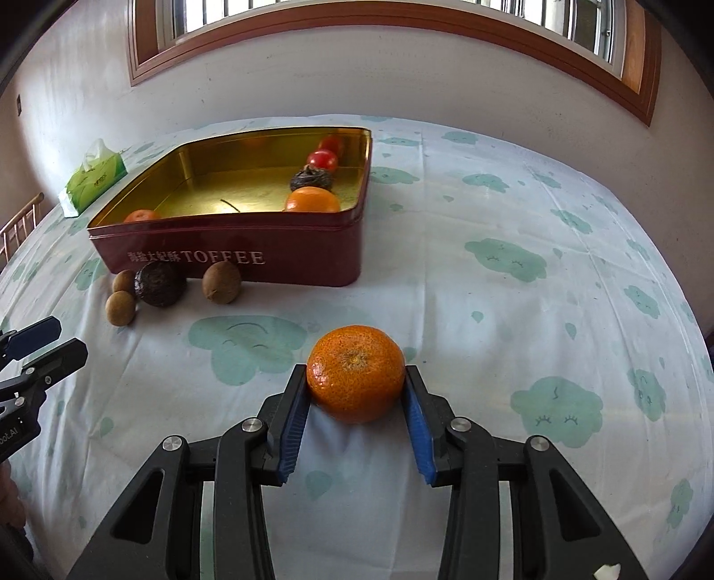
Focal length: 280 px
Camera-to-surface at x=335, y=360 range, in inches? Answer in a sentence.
Relative to the camera, the surface at x=335, y=360 sits at a depth of 4.0 in.

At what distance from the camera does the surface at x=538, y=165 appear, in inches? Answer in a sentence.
The camera is separated from the surface at x=538, y=165 by 14.1 in.

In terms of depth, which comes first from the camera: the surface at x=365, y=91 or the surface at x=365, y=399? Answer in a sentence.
In the comparison between the surface at x=365, y=91 and the surface at x=365, y=399, the closer to the camera is the surface at x=365, y=399.

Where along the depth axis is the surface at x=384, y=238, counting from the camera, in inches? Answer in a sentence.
The estimated depth of the surface at x=384, y=238 from the camera is 7.8 in.

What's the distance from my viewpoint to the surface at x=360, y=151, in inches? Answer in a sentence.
The z-distance from the camera to the surface at x=360, y=151 is 10.1 in.

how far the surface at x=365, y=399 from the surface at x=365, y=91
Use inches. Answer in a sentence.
The Euclidean distance from the surface at x=365, y=399 to the surface at x=365, y=91 measures 25.4 in.

